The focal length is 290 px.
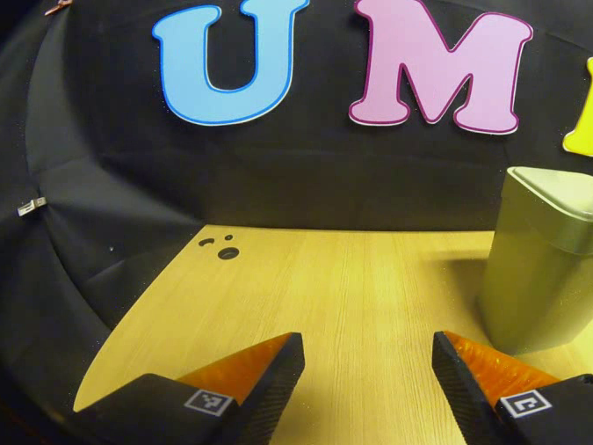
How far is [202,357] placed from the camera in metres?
0.397

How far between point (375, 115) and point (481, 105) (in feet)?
0.678

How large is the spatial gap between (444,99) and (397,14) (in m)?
0.201

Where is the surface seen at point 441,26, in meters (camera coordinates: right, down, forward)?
(0.221, -0.385, 0.323)

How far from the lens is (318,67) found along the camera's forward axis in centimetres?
42.4

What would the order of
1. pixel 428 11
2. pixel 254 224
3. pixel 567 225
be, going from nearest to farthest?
pixel 567 225
pixel 428 11
pixel 254 224

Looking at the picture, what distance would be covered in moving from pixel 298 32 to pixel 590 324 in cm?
84.7

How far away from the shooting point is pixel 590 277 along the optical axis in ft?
0.630

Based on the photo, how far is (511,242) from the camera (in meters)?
0.308

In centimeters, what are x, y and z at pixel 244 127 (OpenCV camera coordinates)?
(-11.0, -20.7, 51.9)

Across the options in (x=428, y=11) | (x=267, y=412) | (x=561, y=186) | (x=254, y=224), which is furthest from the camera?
(x=254, y=224)

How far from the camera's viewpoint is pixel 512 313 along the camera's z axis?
0.959 feet

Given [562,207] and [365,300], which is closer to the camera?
[562,207]

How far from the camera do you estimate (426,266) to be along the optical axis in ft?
1.857

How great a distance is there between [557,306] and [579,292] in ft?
0.124

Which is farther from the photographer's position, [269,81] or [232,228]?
[232,228]

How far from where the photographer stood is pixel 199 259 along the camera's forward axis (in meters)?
0.666

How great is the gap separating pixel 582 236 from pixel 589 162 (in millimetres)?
431

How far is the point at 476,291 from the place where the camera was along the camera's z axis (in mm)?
465

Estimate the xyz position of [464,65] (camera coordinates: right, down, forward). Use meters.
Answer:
(0.278, -0.320, 0.358)

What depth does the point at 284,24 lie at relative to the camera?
37.5 centimetres

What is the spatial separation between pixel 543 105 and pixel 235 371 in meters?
0.624

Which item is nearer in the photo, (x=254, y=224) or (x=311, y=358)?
(x=311, y=358)
